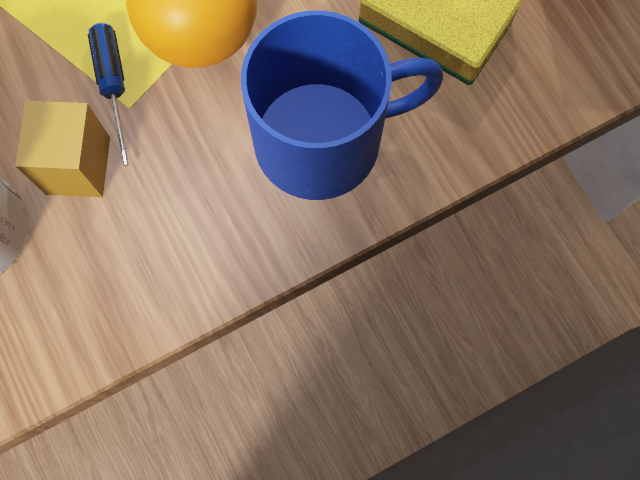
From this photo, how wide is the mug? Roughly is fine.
93 mm

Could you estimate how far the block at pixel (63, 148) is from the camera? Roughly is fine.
455 mm

